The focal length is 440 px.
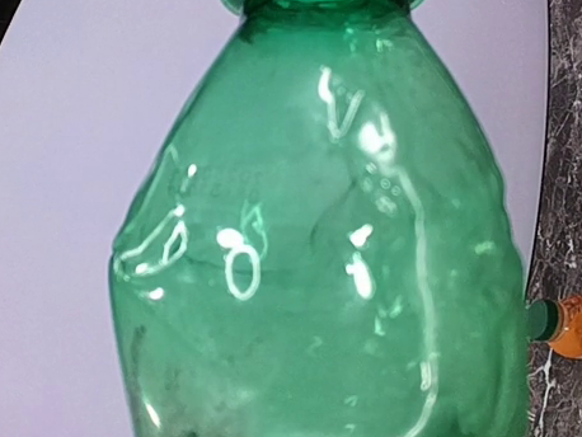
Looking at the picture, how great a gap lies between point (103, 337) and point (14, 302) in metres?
0.16

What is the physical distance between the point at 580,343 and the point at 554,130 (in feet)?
1.23

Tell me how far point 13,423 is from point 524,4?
1135 mm

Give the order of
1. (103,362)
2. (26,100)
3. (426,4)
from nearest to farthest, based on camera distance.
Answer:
(103,362) < (26,100) < (426,4)

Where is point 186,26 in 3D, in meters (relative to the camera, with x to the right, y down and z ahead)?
(-0.168, -0.301, 0.629)

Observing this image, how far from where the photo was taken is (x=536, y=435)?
0.44m

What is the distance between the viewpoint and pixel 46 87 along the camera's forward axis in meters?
0.61

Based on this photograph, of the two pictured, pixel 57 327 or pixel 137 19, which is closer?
pixel 57 327

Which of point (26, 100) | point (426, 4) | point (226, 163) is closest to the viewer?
point (226, 163)

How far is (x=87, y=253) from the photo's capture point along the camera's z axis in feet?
1.91

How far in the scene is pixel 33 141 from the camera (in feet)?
1.96

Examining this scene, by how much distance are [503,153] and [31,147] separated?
0.74 meters

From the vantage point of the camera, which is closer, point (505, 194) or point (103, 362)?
point (103, 362)

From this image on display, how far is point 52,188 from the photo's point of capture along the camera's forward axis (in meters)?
0.59

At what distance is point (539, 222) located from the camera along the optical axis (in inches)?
22.53

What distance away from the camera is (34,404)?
21.70 inches

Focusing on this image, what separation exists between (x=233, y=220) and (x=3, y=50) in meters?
0.82

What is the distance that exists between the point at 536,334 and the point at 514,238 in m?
0.29

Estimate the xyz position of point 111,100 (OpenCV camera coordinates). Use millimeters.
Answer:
(-275, -176, 610)

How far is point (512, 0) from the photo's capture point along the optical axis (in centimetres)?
65.7

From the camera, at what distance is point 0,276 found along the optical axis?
57.2 cm

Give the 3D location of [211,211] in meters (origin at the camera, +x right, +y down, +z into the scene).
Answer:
(-0.009, -0.001, 0.047)

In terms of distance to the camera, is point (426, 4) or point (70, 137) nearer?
point (70, 137)
